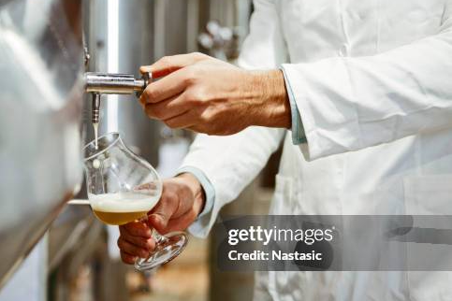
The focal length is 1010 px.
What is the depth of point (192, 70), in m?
1.10
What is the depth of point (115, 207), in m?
1.16
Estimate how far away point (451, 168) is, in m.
1.25
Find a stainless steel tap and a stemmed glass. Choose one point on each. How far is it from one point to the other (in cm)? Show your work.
Stainless steel tap: pixel (112, 87), depth ≈ 108.3 cm
Stemmed glass: pixel (127, 193), depth ≈ 118.3 cm
Difference across the image ≈ 11.6 cm
Depth difference = 118.3 - 108.3 = 10.0 cm
Distance = √(difference across the image² + depth difference²) = √(11.6² + 10.0²) = 15.3 cm
